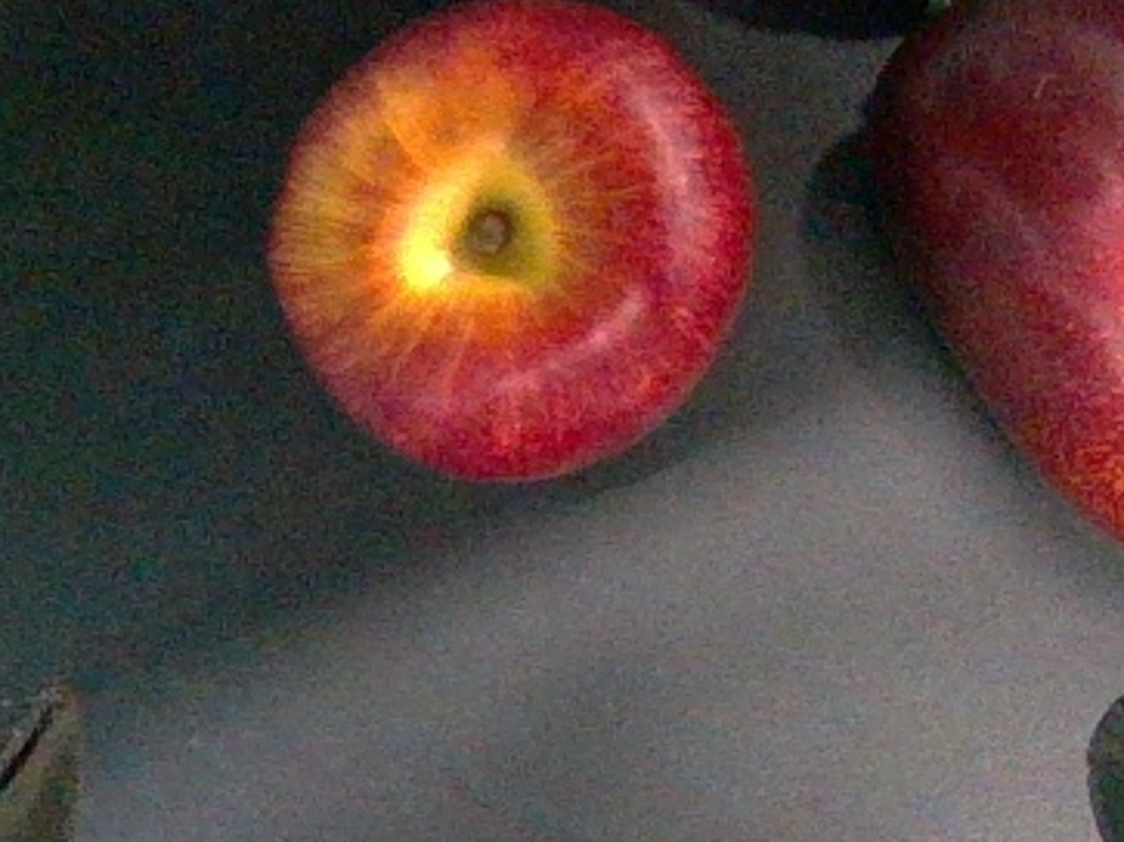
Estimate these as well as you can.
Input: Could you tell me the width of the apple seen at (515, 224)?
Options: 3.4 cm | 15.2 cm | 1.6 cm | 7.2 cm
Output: 7.2 cm
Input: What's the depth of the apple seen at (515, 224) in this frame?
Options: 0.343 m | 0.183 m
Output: 0.183 m
